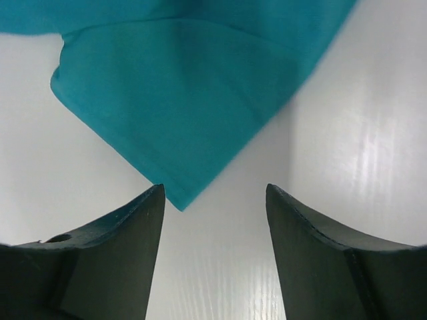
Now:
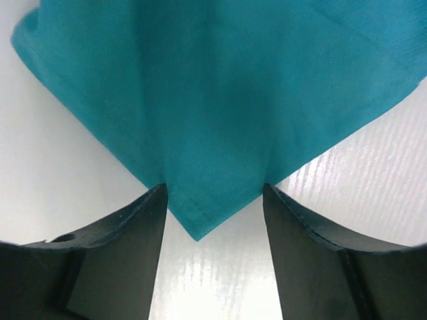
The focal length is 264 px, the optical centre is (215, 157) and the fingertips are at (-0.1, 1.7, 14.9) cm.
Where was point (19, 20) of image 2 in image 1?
[52, 73]
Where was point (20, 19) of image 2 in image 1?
[52, 73]
